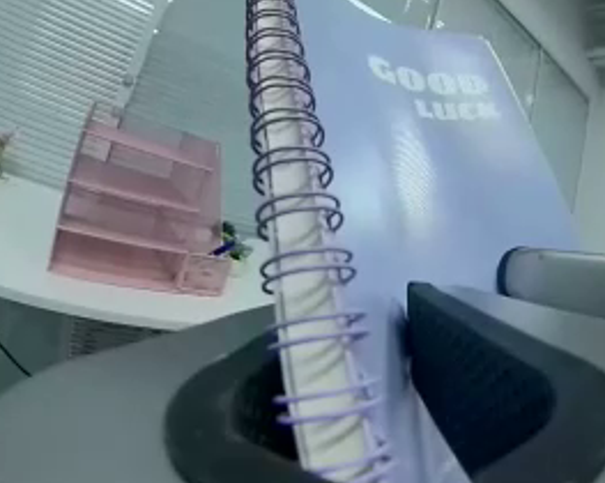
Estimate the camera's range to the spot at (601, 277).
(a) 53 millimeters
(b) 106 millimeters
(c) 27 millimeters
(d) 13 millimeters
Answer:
(b)
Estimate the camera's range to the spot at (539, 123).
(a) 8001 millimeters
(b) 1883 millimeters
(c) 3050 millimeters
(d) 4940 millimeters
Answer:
(b)
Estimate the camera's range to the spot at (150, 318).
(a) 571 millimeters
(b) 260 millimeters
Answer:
(a)
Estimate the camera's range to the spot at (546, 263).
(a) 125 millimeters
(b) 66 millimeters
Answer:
(a)
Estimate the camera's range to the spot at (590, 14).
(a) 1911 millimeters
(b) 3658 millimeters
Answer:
(a)
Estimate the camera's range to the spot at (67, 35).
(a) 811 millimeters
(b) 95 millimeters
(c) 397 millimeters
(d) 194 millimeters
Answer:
(a)
